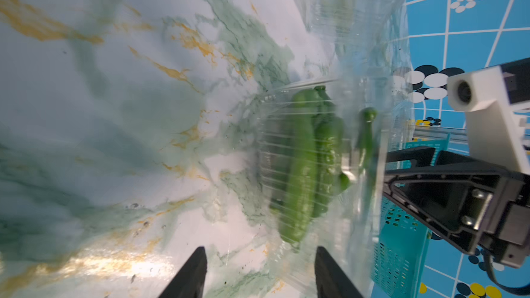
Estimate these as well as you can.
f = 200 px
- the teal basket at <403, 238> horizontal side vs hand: right
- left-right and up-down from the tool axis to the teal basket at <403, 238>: right: 25 cm, down: 20 cm
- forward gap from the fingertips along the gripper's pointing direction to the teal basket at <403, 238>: 18 cm
